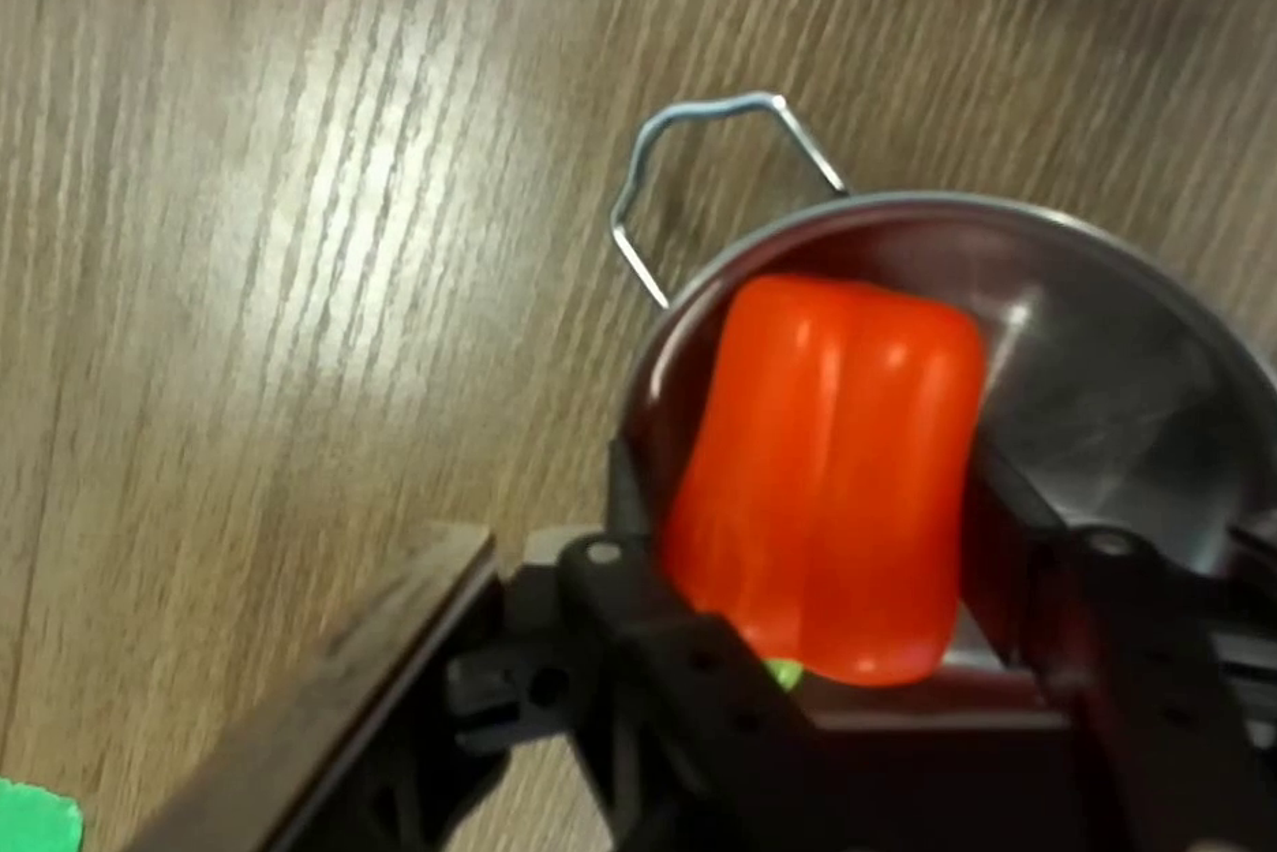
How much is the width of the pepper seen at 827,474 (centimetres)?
3.9 centimetres
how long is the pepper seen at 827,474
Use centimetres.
5.6 centimetres
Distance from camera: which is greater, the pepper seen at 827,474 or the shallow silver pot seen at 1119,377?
the shallow silver pot
